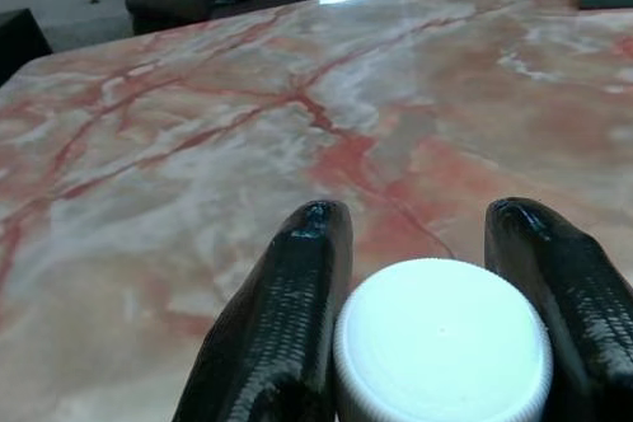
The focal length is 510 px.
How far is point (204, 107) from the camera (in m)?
0.460
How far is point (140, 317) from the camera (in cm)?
26.1
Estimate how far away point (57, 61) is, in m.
0.641
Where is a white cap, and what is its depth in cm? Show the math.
Location: (442, 352)
Opposite edges: (337, 372), (551, 372)
Size in pixels = 551 - 337 = 214 px
True size ~ 2.6 cm
Distance = focal length * true size / size in pixels = 510 * 2.6 / 214 = 6.2 cm
